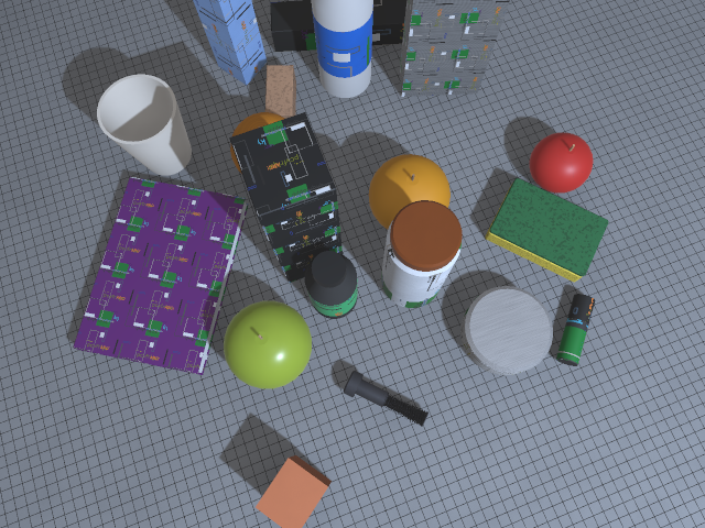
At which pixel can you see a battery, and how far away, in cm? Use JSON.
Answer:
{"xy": [575, 330], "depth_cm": 56.8}

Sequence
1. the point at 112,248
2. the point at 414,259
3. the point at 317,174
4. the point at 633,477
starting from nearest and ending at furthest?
1. the point at 317,174
2. the point at 414,259
3. the point at 633,477
4. the point at 112,248

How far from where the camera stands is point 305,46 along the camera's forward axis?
0.679 meters

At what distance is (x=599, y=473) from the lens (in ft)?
1.807

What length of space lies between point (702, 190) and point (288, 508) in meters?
0.542

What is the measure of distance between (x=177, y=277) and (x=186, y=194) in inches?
3.64

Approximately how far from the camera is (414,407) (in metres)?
0.557

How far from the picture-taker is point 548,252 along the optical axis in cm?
58.3

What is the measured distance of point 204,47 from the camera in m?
0.689

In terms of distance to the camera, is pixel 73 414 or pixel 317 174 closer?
pixel 317 174

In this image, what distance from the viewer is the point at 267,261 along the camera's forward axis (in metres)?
0.614

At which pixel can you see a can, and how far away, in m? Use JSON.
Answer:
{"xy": [506, 330], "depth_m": 0.555}

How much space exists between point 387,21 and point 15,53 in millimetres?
444

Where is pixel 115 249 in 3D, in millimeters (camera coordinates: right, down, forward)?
(-247, -15, 600)

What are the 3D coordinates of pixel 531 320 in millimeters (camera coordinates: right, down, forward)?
(173, 55, 557)

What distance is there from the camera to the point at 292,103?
629mm

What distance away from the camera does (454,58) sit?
602 millimetres

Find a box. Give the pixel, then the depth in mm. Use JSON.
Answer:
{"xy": [281, 90], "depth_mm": 633}

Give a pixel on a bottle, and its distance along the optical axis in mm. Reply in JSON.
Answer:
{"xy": [332, 284], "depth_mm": 493}

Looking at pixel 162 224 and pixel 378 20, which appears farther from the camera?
pixel 378 20

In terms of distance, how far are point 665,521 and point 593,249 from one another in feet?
0.868
